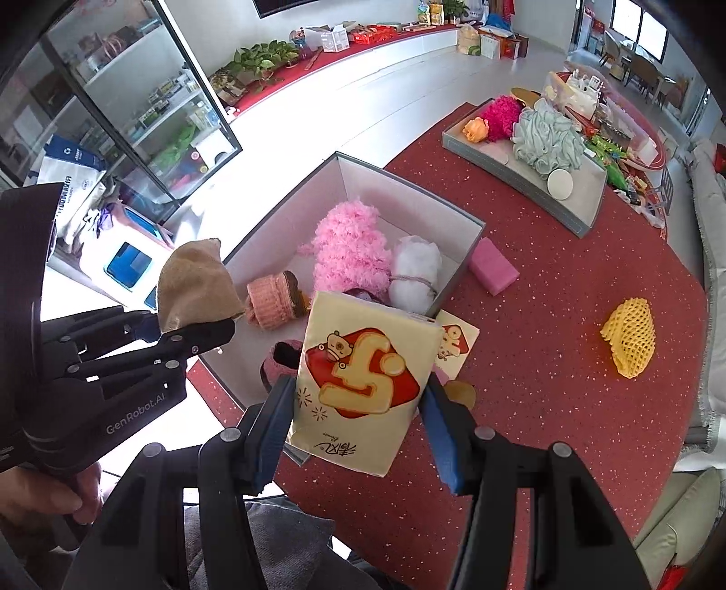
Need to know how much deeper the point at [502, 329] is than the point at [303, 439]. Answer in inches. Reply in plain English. That's about 7.8 inches.
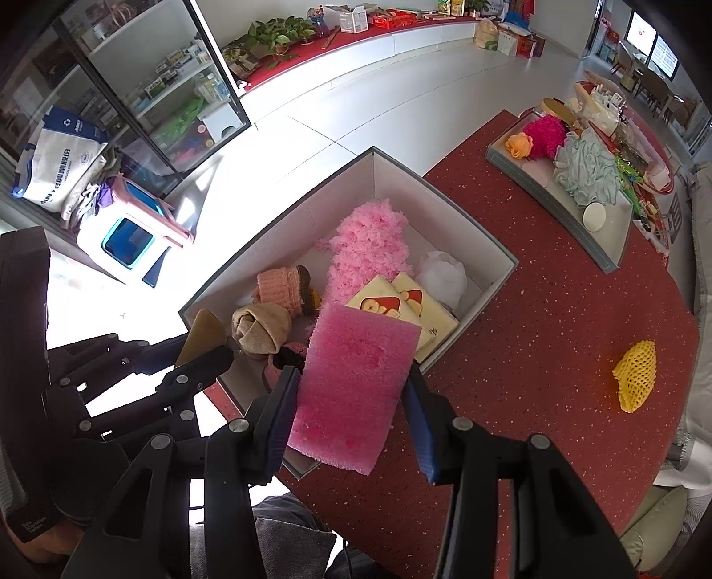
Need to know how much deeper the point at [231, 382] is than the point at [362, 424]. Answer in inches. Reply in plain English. That's about 5.2 inches.
